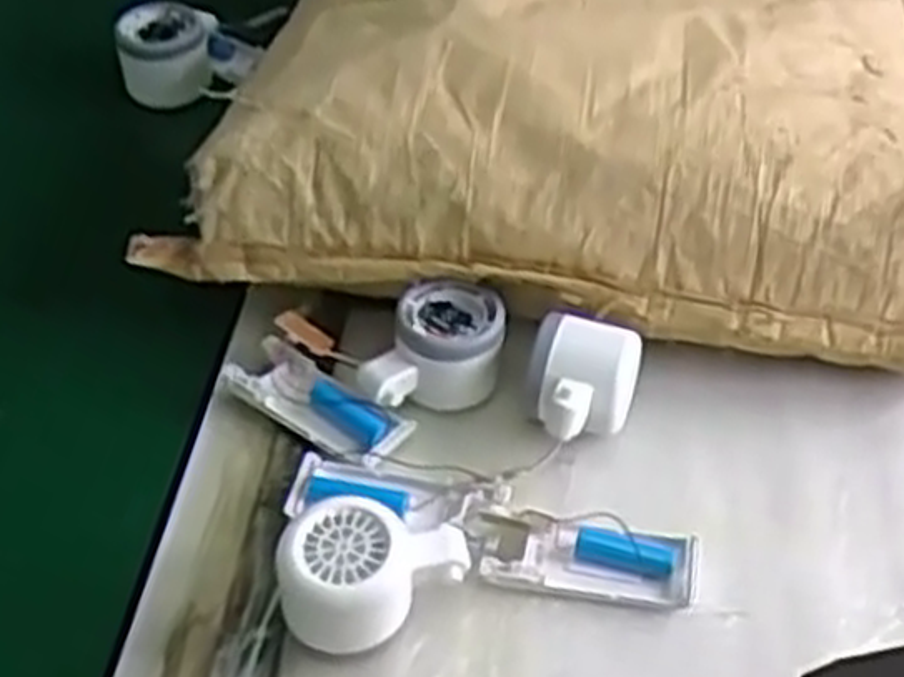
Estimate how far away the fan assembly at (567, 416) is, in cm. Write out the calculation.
Endpoints: (572, 314), (572, 597)
True span: about 14.5 cm
Span in pixels = 597 - 314 = 283 px
Focal length: about 1270 px
Distance = focal length * true span / span in pixels = 1270 * 14.5 / 283 = 65.1 cm
